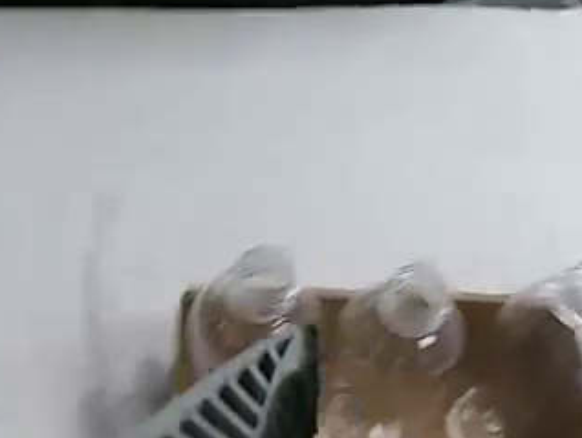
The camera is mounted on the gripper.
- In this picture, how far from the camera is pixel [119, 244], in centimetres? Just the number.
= 36.1
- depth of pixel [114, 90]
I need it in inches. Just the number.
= 15.7
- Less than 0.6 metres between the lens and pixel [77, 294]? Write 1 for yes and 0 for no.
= 1
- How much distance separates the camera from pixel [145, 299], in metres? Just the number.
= 0.351
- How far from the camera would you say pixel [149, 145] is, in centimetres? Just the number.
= 38.8
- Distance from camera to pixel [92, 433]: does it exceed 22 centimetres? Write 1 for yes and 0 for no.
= 1
